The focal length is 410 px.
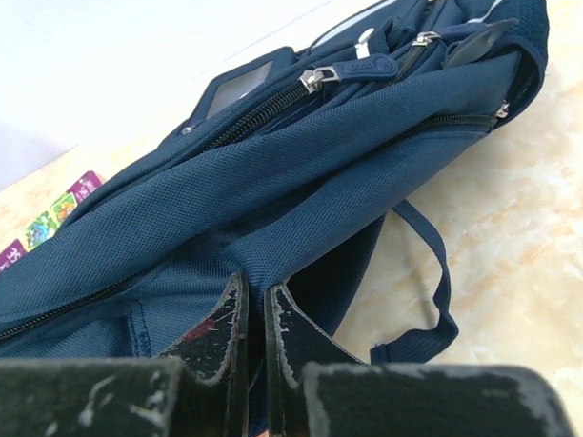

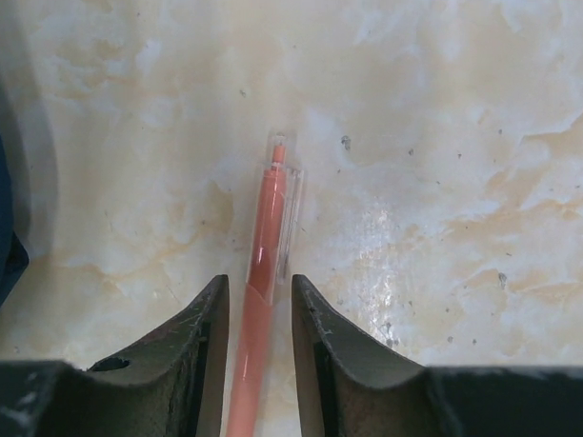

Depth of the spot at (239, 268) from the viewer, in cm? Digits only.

16.4

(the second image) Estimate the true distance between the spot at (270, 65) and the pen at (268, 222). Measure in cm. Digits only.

6.1

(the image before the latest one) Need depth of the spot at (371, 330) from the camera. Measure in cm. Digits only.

31.0

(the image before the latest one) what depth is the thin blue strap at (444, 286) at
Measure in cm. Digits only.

29.3

